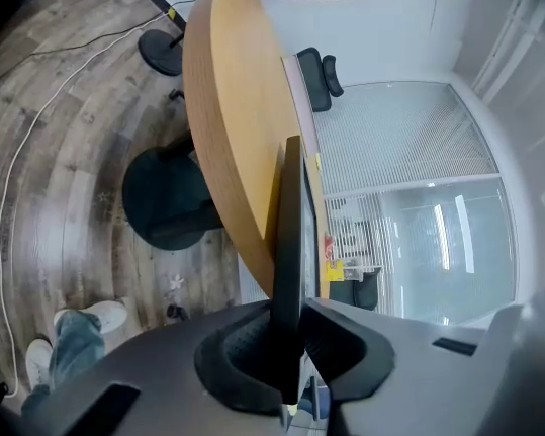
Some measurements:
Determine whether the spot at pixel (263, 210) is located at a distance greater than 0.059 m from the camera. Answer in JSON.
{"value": true}
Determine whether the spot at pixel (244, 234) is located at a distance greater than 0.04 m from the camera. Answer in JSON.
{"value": true}
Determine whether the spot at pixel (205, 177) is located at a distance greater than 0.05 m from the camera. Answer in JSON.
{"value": true}
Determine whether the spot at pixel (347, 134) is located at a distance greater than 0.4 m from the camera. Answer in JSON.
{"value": true}
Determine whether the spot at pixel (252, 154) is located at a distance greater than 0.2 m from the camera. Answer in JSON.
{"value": false}
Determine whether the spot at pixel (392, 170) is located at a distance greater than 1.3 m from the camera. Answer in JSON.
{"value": false}
